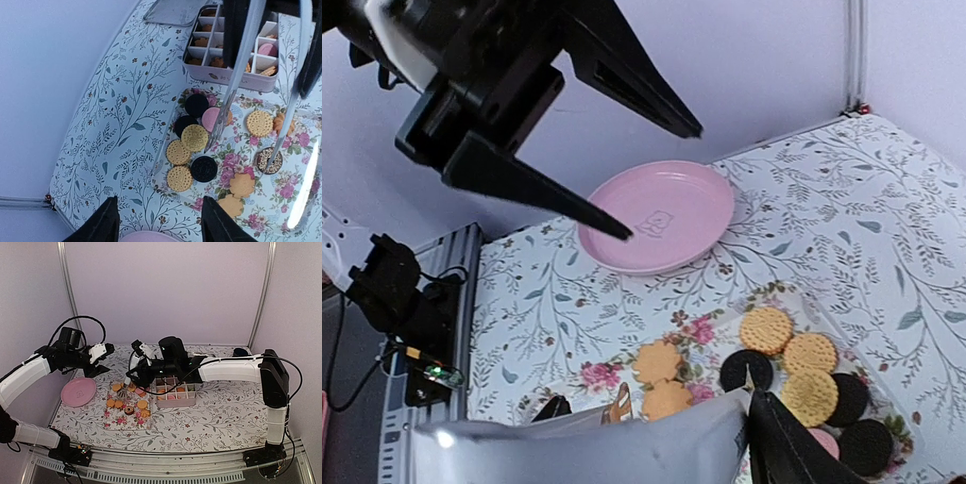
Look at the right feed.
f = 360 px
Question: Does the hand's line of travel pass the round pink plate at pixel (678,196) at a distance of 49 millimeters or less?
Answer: No

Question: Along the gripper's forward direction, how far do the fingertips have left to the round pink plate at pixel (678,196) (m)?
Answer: 0.387 meters

